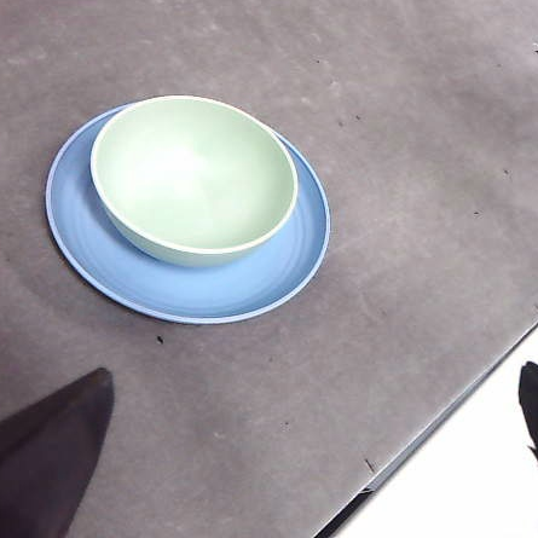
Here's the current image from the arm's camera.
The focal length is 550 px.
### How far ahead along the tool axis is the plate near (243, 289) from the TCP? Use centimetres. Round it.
25

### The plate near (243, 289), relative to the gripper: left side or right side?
left

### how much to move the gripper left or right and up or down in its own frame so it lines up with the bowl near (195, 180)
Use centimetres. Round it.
left by 10 and down by 3

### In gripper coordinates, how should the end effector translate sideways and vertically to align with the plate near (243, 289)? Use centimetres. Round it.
left by 5 and down by 9

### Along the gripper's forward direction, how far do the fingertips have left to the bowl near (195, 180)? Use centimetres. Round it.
33

